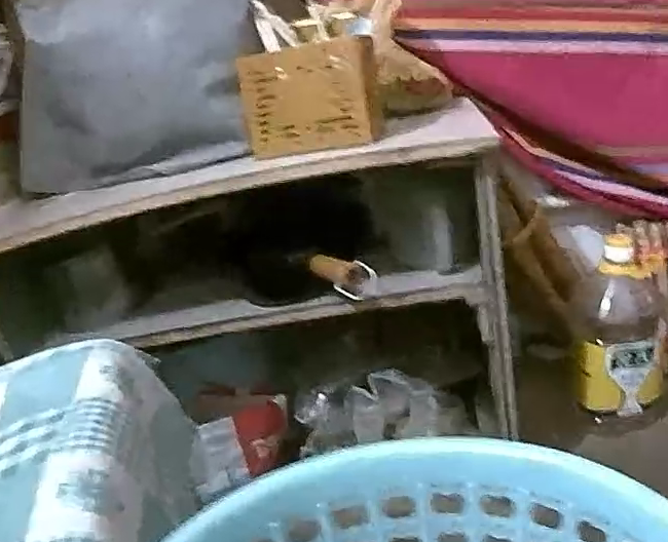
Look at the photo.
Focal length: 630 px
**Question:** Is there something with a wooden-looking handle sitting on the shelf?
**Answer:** Yes, there is.

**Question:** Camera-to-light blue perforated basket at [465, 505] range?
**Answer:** 27.3 cm

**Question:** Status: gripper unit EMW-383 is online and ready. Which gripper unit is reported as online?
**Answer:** EMW-383

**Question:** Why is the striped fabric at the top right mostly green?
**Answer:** It isn't green; the striped fabric is mostly pink.

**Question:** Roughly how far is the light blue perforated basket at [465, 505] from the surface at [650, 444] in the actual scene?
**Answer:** 82.1 cm

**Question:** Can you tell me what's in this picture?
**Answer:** A cluttered household corner with a wooden shelf unit holding a dark pan and various bags, surrounded by a plastic basket, checked cloth, striped fabric and a bottle.

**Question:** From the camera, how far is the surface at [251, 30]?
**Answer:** 77.7 cm

